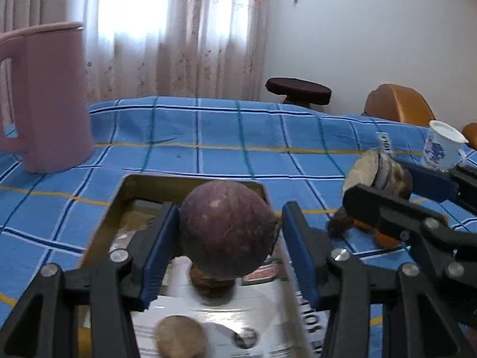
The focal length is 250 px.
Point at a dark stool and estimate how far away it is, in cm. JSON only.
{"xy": [301, 93], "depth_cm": 202.5}
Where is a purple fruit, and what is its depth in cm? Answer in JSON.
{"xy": [229, 228], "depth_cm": 9.8}
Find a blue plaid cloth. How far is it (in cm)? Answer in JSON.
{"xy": [42, 219], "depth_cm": 20.9}
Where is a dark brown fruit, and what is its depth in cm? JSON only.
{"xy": [181, 342], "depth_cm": 11.0}
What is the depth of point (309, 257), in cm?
7.7
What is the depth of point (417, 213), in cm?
8.3
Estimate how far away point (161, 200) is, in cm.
26.3
